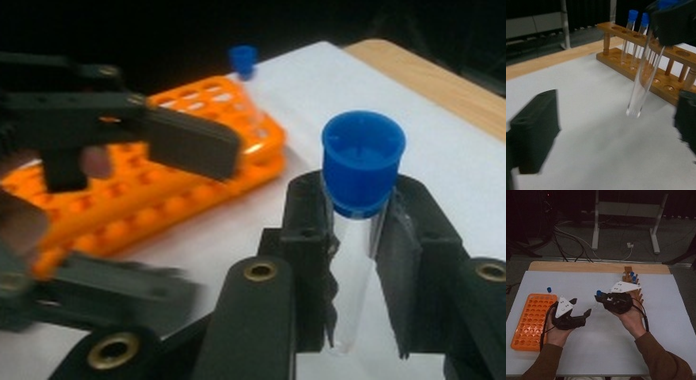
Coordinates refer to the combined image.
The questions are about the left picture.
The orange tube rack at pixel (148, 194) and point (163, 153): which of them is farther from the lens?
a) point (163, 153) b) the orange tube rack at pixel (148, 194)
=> b) the orange tube rack at pixel (148, 194)
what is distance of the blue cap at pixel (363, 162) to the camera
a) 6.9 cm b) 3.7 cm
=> a) 6.9 cm
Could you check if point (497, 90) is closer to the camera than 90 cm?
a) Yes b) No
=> b) No
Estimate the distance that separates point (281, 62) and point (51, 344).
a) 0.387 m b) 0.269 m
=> a) 0.387 m
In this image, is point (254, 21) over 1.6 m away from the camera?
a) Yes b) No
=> b) No
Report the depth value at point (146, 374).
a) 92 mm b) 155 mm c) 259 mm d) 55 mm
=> d) 55 mm
